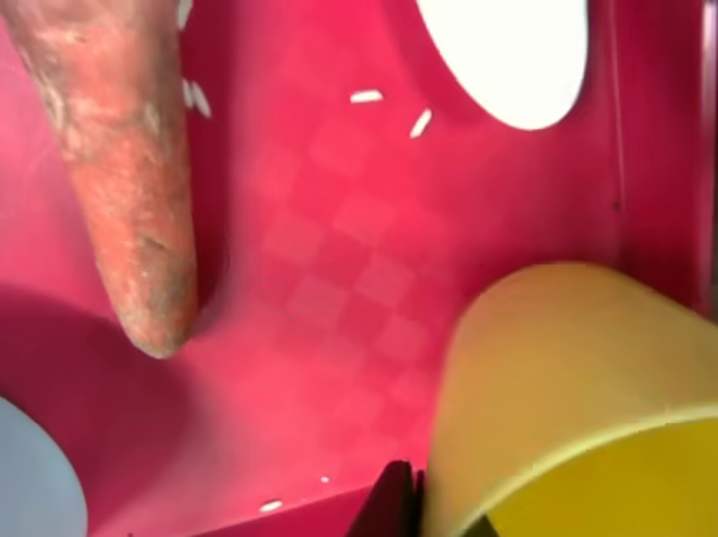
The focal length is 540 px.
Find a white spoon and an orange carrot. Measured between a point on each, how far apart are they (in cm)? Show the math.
White spoon: at (502, 60), depth: about 10.8 cm
Orange carrot: at (121, 166), depth: about 9.6 cm
Difference across the image: about 7.4 cm
Depth difference = 10.8 - 9.6 = 1.2 cm
Distance = sqrt(difference across the image^2 + depth difference^2) = sqrt(7.4^2 + 1.2^2) = 7.5 cm
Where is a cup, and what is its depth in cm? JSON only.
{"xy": [644, 446], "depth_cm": 12.5}
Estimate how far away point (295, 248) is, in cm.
12.9
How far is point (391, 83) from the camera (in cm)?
11.5
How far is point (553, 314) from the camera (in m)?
0.100
